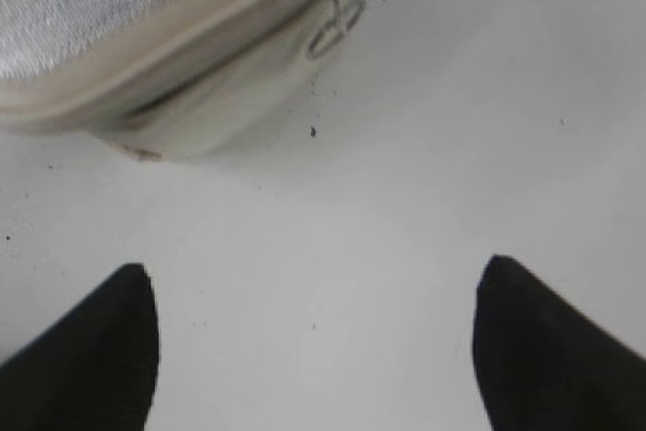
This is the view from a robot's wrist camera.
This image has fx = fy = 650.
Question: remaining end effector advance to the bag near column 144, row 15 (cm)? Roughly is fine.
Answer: Around 11 centimeters to go.

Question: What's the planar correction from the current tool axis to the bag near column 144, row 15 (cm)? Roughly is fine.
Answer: The gripper should go 5 centimeters left and 4 centimeters up.

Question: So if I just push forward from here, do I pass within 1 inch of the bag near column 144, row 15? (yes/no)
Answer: no

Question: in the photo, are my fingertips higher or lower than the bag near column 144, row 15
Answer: In the photo, the fingertips appear lower than the bag near column 144, row 15.

